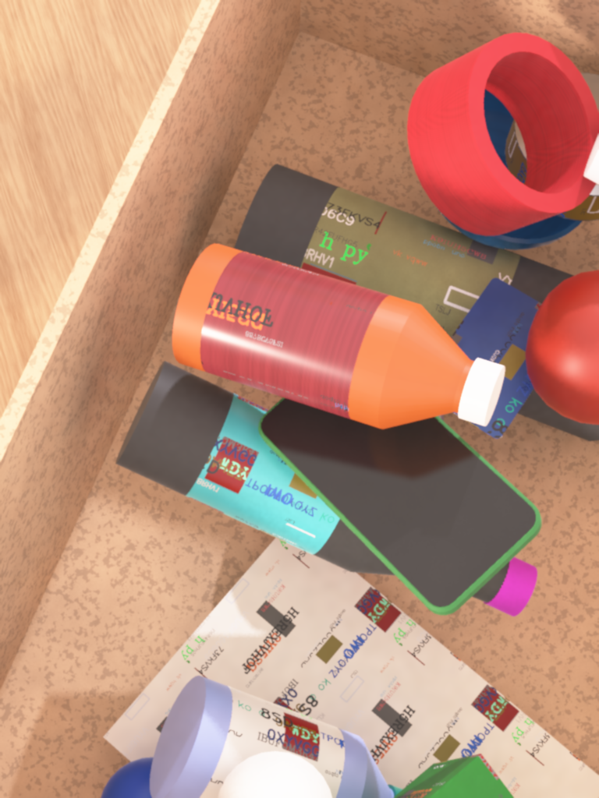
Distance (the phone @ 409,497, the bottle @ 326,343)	88mm
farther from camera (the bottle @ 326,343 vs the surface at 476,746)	The surface at 476,746
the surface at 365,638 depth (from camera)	844mm
